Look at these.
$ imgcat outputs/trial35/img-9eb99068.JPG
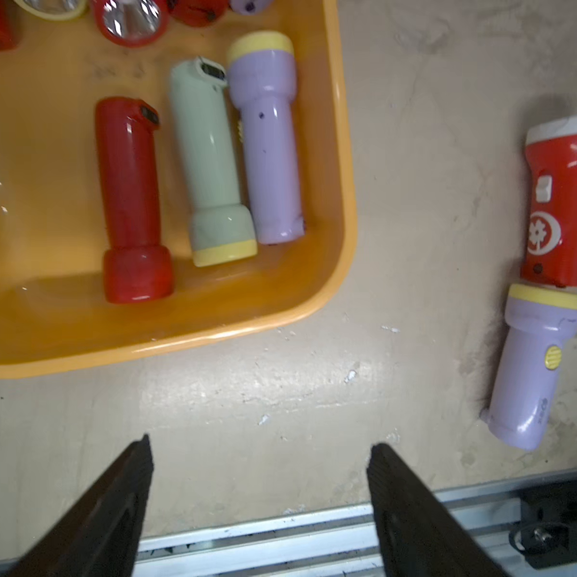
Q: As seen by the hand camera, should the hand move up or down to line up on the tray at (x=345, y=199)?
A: Up, in the camera frame.
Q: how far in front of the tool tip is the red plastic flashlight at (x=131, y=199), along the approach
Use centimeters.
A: 14.2cm forward.
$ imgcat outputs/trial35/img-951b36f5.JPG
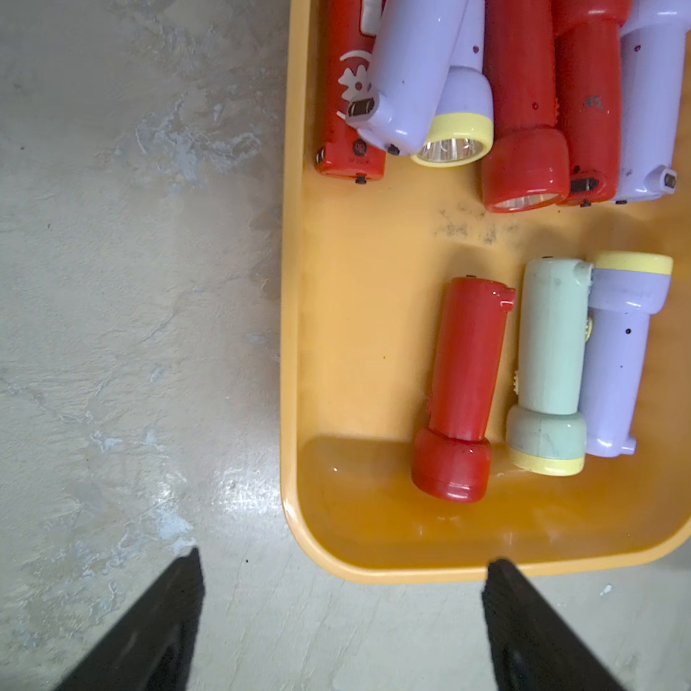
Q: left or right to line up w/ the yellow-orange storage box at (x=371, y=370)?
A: The answer is right.
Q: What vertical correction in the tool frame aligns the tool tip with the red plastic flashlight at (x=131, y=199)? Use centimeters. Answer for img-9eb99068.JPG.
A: Go 3.9cm up.
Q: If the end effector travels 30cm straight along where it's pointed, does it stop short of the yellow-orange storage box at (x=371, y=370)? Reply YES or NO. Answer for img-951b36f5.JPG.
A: NO
